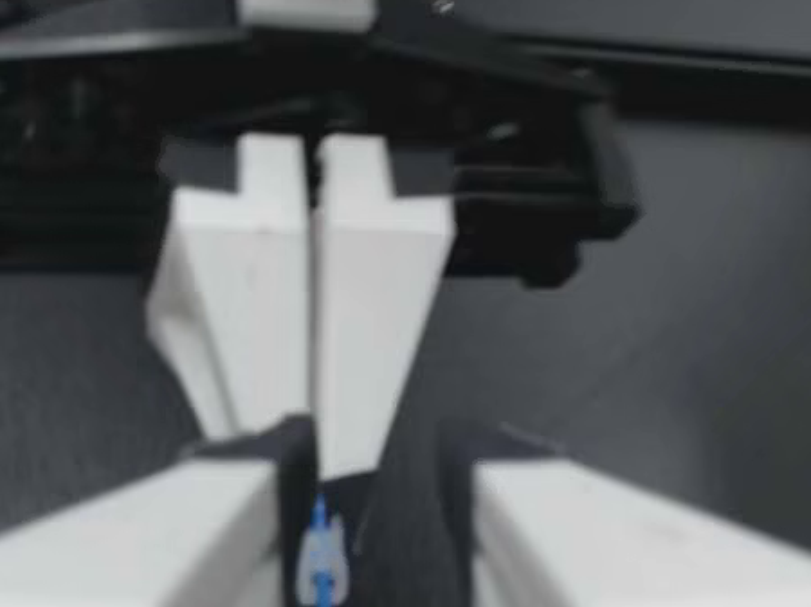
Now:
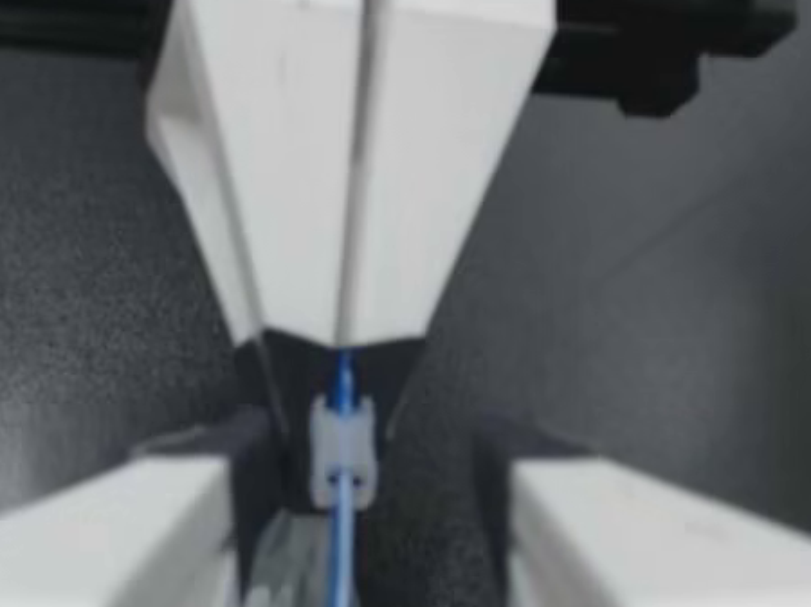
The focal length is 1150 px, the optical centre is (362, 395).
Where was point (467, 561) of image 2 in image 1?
out of view
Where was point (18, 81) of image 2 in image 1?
[38, 291]
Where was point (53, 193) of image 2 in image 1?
[70, 382]
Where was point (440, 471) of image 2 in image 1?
[423, 597]
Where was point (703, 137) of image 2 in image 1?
[638, 294]
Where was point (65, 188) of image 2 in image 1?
[81, 377]
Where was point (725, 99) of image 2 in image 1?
[655, 260]
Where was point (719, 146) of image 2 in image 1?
[654, 300]
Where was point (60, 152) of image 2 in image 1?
[75, 347]
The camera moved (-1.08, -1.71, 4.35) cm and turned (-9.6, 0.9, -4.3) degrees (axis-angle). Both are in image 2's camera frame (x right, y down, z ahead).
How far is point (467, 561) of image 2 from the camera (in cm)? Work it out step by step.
In image 1: out of view, so can't triangulate
Depth by eye ≈ 30.7 cm
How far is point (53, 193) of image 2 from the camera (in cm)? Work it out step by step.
In image 1: (70, 382)
Lens distortion: small
Corrected for the turn = (70, 382) rotated by (9.6, -0.9, 4.3) degrees = (54, 164)
Disparity in y = 164 - 193 = -29 px
Pixels from centre = 164 - 395 = -231 px
Depth = (focal length · move down - pixels from centre · move ahead) / disparity = (1150 · (-1.71) - (-231) · 4.35) / (-29) = (-1966.5 - (-1004.85)) / (-29) = -961.65 / (-29) = 33.2 cm
